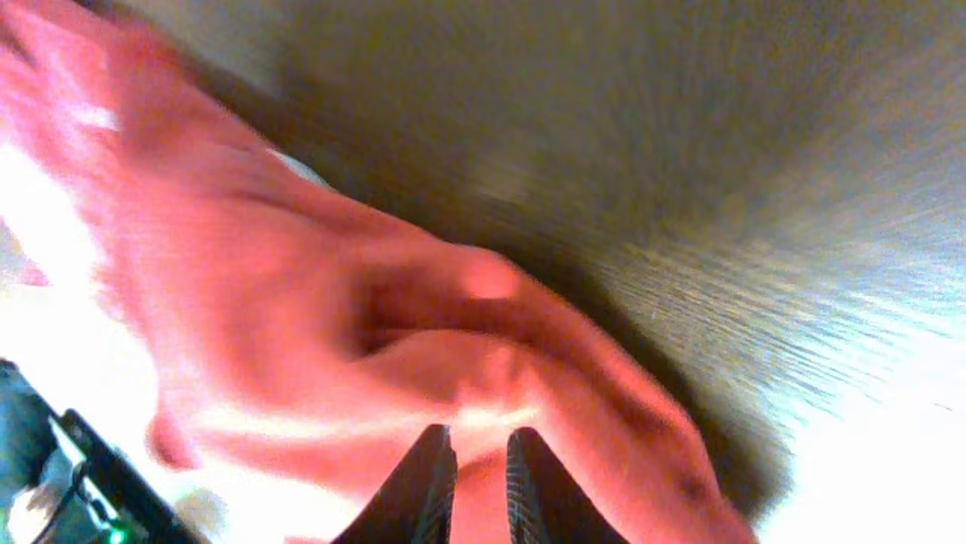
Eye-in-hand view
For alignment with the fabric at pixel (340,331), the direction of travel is left.
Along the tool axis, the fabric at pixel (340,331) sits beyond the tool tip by 34 mm.
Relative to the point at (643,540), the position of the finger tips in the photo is higher.
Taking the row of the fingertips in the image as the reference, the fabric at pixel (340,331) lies above it.
